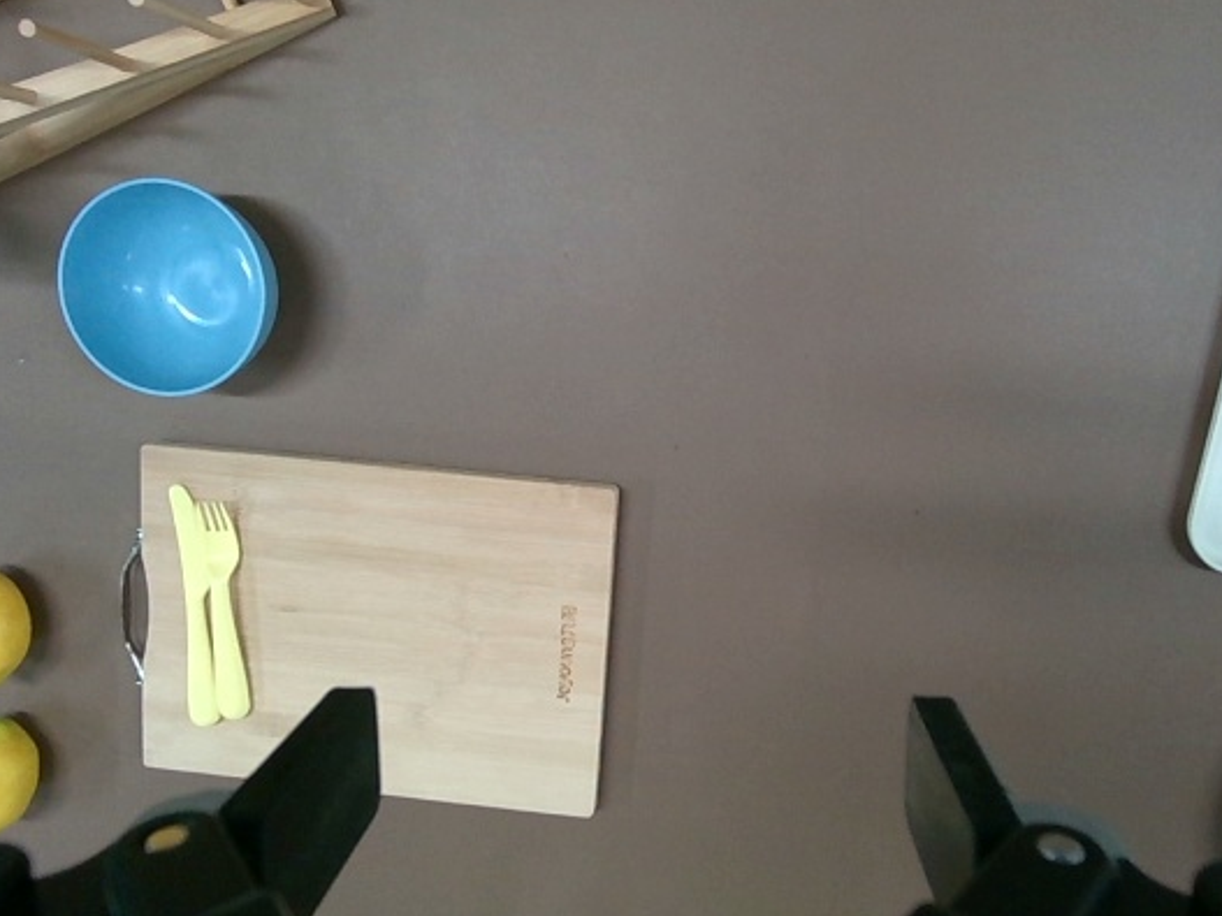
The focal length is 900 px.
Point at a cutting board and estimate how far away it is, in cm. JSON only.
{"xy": [448, 592], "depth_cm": 61.7}
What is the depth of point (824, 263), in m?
0.589
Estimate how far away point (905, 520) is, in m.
0.609
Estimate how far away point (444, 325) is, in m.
0.605
